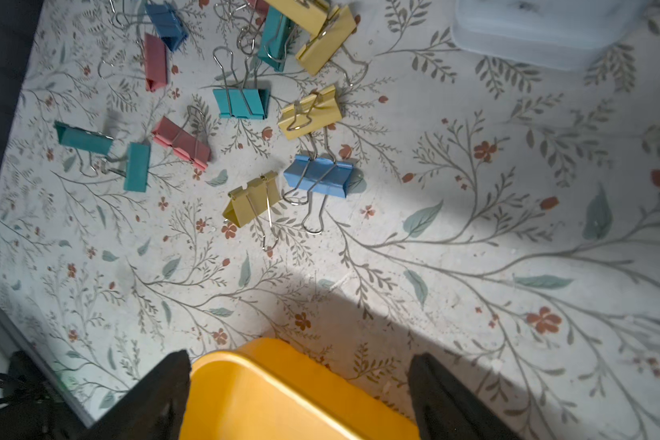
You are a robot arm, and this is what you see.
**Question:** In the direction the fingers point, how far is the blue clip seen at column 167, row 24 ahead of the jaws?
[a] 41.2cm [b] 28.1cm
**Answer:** b

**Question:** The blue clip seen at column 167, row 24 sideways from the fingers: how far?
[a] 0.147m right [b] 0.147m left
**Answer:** b

